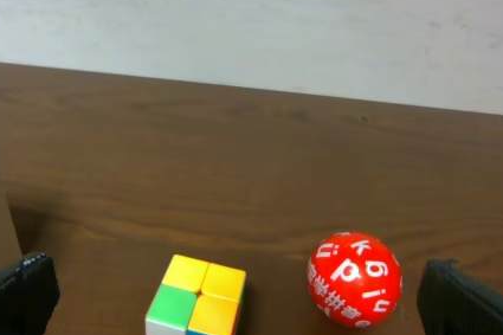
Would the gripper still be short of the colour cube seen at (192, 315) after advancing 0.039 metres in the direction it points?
Yes.
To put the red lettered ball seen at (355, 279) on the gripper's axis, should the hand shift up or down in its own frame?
down
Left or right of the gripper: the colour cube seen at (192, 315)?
left
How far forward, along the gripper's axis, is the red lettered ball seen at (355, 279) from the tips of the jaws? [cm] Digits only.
11.3
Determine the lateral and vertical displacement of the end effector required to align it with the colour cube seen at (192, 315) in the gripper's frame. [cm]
left by 2.3 and down by 10.4
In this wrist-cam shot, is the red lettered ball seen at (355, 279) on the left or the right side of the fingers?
right
